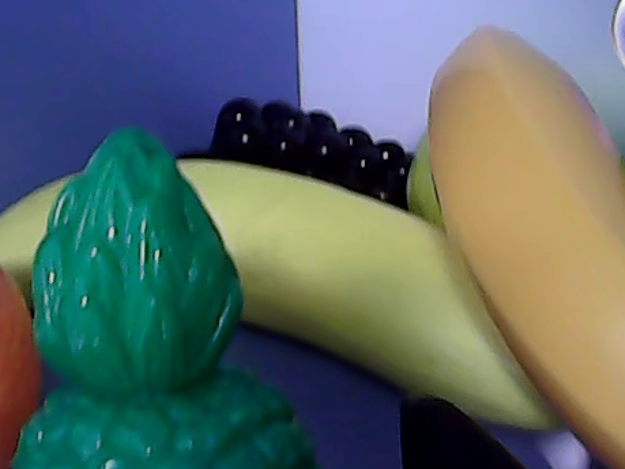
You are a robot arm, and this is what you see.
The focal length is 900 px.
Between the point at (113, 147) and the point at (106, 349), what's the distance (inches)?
1 inch
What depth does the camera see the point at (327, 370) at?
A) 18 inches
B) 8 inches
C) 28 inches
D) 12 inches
B)
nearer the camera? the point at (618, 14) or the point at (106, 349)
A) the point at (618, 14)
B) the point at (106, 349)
B)
